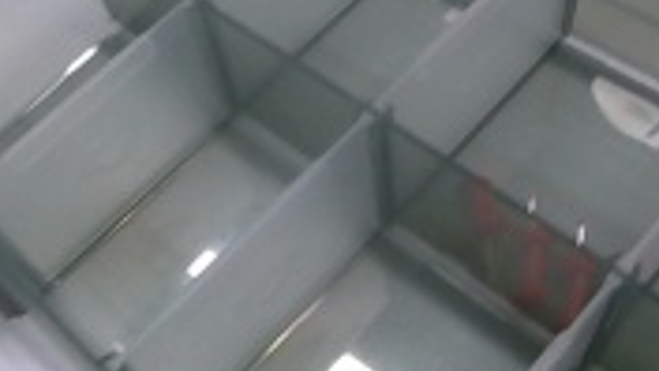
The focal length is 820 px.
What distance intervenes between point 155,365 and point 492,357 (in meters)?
0.067

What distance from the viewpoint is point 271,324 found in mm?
162

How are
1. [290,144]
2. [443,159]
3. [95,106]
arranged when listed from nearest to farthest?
[443,159] < [95,106] < [290,144]

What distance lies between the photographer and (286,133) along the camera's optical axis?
0.607 ft

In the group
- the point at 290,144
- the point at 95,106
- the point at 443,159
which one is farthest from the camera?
the point at 290,144

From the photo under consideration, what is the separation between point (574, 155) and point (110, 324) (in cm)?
10.8

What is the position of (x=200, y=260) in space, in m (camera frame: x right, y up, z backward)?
(-0.029, -0.017, -0.180)

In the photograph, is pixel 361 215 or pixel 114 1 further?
pixel 114 1

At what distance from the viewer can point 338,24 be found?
8.31 inches

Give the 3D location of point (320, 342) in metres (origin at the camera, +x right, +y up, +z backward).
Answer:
(-0.002, -0.032, -0.167)

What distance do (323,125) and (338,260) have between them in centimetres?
2.8

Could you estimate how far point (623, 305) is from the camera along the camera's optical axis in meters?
0.130

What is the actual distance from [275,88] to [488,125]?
5.1 centimetres

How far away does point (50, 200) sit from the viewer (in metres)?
0.165

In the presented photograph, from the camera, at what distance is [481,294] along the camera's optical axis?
6.62 inches

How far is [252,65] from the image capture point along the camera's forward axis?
170mm

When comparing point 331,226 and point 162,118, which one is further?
point 162,118

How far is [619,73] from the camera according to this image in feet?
0.632

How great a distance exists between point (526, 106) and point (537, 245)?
0.062 meters

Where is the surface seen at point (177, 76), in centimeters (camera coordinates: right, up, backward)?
(-3.3, 2.4, -17.5)

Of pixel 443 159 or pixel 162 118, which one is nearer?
pixel 443 159

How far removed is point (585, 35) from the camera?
19.9cm
